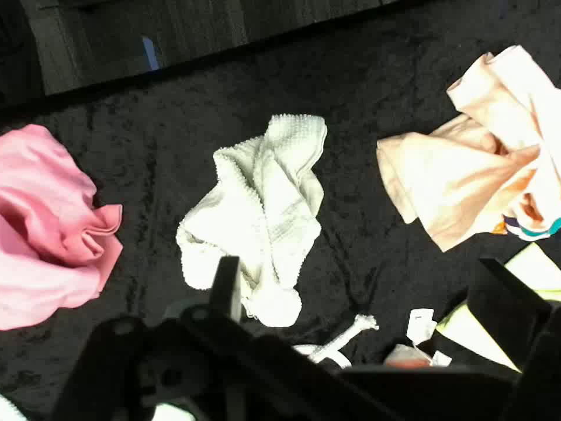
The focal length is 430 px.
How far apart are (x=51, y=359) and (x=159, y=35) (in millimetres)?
946

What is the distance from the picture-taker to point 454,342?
0.594 meters

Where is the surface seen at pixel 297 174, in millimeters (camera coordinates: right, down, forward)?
(17, -36, 434)

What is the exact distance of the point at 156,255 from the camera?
49.9 cm

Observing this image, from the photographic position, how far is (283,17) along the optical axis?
119.8 cm

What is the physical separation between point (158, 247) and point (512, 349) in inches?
16.59

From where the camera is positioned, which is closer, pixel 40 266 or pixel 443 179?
pixel 40 266

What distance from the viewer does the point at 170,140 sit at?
0.453m

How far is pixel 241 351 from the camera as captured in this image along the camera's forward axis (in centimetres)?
9.2

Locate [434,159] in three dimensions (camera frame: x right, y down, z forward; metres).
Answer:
(0.162, -0.054, 0.453)

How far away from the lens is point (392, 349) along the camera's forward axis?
1.928 ft

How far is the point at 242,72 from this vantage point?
1.431 ft

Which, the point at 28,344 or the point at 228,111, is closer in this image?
the point at 228,111

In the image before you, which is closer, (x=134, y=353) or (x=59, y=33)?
(x=134, y=353)

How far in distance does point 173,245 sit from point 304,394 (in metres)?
0.437

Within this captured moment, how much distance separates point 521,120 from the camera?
1.466 feet

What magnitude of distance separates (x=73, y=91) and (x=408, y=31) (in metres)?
0.347
